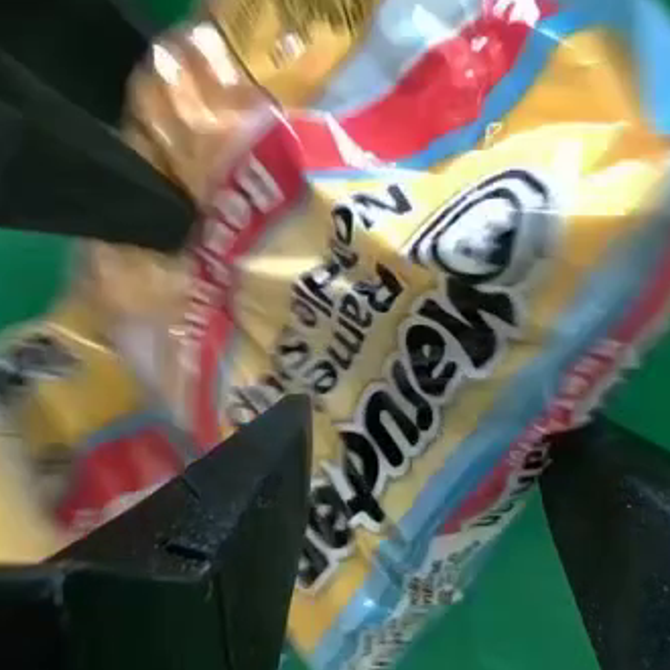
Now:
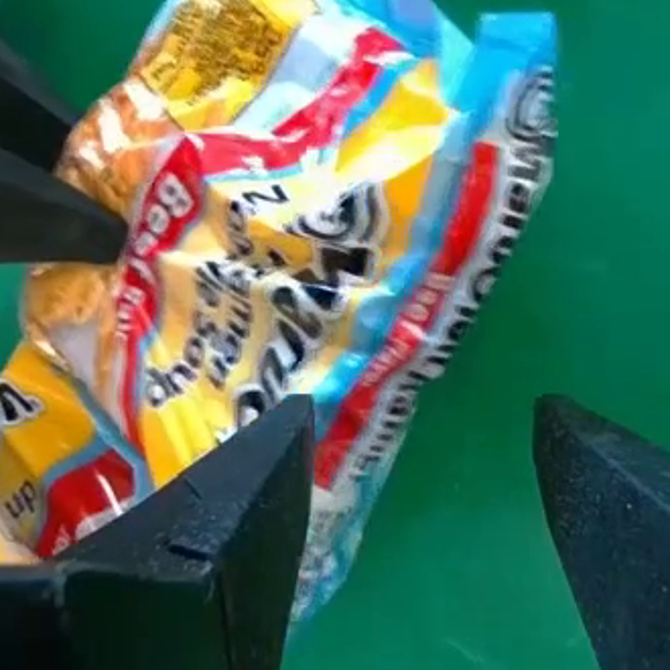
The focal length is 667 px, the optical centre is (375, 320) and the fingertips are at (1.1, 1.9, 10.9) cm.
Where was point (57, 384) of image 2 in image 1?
[102, 343]
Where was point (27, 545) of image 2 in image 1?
[53, 512]
